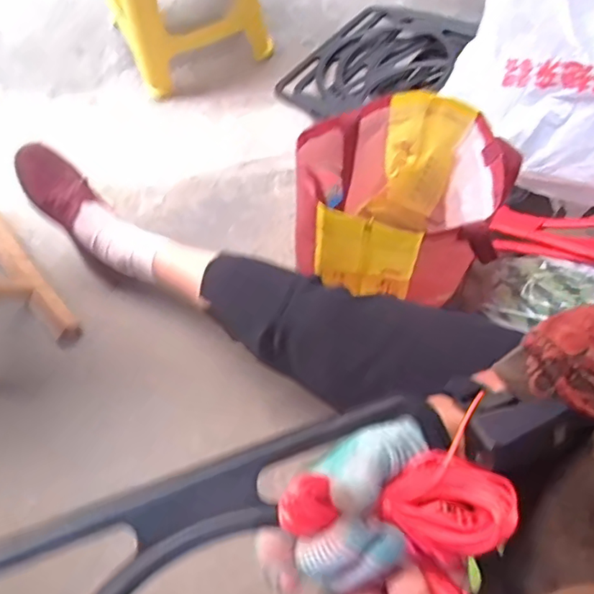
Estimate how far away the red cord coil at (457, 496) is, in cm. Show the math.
Edge pixels: (378, 504), (518, 504)
True size ≈ 8.3 cm
Size in the image = 518 - 378 = 140 px
Focal length ≈ 550 px
Depth = focal length × true size / size in the image = 550 × 8.3 / 140 = 32.6 cm
